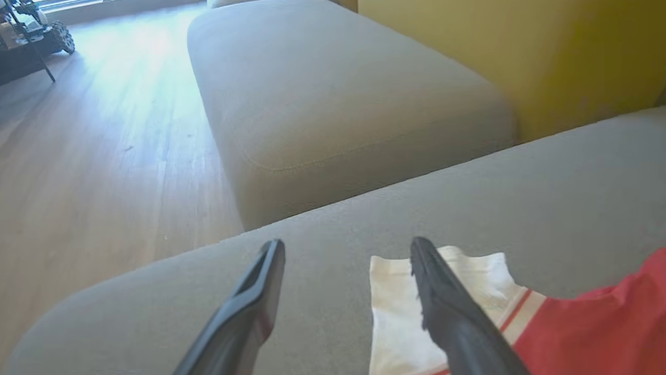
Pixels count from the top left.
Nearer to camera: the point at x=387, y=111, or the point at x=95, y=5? the point at x=387, y=111
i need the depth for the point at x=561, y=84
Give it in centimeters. 59.8 cm
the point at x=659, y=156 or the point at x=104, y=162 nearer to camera the point at x=659, y=156
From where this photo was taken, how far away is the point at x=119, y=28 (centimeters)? 271.1 cm
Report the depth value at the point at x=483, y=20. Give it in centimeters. 74.1 cm
